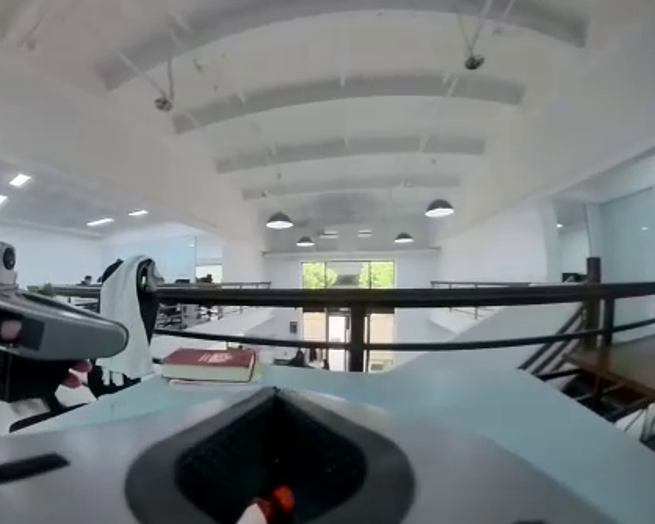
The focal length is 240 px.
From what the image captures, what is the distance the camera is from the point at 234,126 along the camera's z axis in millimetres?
3379

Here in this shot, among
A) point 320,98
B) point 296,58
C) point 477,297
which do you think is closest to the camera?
point 477,297

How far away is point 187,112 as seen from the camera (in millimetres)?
2853

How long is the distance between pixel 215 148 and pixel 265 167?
1.038 metres

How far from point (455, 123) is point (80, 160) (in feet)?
17.753

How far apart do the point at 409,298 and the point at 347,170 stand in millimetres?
4410

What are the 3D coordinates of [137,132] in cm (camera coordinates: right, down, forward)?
(-262.4, -192.2, 249.9)

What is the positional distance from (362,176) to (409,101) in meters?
2.045

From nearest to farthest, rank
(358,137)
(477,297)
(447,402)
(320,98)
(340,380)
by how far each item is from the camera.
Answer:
1. (447,402)
2. (340,380)
3. (477,297)
4. (320,98)
5. (358,137)

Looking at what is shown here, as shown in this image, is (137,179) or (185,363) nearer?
(185,363)

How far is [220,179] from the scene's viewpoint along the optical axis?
4.511 m

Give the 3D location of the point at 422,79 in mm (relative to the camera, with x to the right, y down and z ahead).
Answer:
(1365, -2473, 2784)

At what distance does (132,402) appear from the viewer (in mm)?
404

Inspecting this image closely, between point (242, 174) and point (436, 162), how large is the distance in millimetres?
3943

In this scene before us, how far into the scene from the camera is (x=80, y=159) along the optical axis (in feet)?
5.822

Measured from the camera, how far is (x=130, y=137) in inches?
95.30

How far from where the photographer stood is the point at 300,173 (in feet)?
15.749

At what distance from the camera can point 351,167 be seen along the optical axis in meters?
4.693

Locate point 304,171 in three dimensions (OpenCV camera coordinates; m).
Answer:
(-0.437, -1.872, 4.754)

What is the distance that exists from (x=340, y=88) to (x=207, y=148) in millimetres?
2564

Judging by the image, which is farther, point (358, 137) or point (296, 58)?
point (358, 137)

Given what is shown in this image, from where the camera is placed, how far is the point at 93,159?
1.942 m

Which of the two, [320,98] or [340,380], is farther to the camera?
[320,98]
